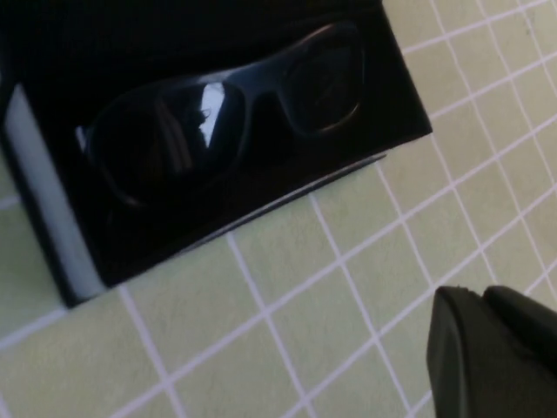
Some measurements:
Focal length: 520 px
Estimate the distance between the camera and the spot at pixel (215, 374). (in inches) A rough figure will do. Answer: I'd say 8 inches.
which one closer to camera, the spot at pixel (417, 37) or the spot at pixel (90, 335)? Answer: The spot at pixel (90, 335) is in front.
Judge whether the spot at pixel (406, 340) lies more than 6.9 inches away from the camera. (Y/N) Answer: Y.
